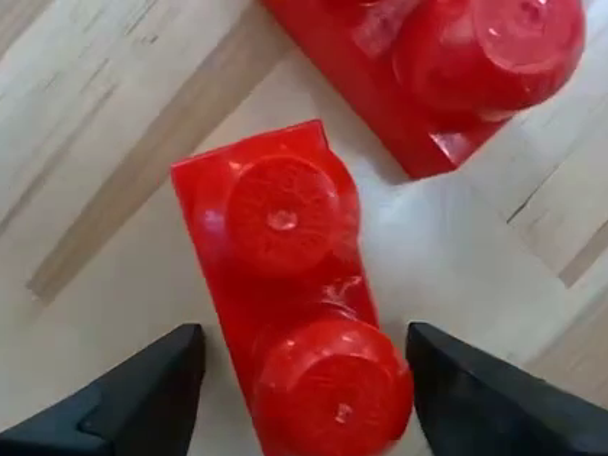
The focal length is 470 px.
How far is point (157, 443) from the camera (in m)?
0.074
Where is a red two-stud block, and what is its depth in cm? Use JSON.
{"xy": [265, 190], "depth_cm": 6.6}
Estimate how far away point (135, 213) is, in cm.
10.0
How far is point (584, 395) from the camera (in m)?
0.113
